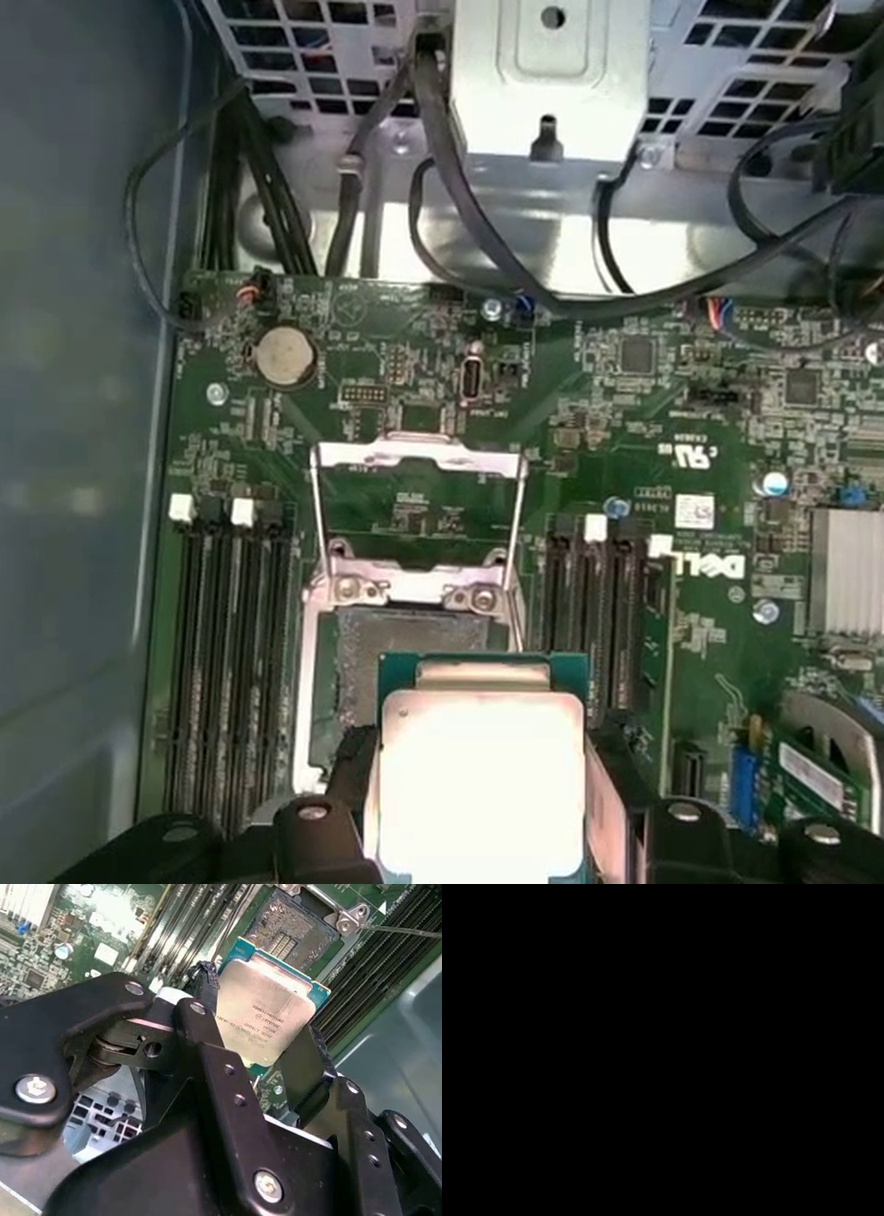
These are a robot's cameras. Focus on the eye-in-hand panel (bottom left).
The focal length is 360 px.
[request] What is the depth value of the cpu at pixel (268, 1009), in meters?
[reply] 0.150 m
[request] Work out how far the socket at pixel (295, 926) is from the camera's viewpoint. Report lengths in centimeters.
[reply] 22.2 cm
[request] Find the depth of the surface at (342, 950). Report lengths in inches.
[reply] 9.0 in
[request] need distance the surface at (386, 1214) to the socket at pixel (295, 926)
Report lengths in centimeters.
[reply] 18.7 cm
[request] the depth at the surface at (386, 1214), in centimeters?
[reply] 7.2 cm
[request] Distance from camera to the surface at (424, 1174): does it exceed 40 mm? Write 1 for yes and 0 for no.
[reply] 1
